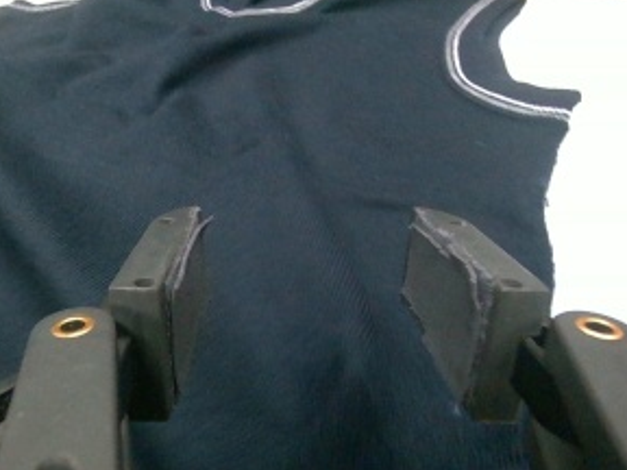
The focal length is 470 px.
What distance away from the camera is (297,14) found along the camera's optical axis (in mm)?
346

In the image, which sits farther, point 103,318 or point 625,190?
point 625,190

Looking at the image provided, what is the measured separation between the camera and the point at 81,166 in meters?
0.228

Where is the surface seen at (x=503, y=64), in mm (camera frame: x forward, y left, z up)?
(317, -122, 111)

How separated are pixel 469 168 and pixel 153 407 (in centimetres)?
20.7

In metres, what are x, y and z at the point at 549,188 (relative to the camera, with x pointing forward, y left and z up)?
(0.233, -0.110, 0.022)

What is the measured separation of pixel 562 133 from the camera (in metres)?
0.265

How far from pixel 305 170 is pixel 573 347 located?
0.573 ft

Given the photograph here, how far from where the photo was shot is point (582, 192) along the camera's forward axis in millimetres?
231

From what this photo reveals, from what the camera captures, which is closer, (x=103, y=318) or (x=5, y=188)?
(x=103, y=318)

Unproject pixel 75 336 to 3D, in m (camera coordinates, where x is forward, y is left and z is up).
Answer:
(0.063, 0.033, -0.014)

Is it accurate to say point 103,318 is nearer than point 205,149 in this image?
Yes

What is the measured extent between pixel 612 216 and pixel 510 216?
1.73 inches

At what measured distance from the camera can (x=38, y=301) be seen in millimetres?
180

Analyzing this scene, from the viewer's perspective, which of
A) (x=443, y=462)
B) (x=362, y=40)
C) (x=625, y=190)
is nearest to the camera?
(x=443, y=462)

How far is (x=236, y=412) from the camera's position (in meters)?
0.156

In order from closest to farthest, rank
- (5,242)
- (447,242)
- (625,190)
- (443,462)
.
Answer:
(447,242) → (443,462) → (5,242) → (625,190)

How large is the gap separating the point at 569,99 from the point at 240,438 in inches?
10.34

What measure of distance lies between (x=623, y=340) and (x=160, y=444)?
131 millimetres

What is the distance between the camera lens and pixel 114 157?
0.234m

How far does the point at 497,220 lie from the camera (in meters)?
0.218

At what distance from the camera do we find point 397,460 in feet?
0.487

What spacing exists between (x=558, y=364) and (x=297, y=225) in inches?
5.78
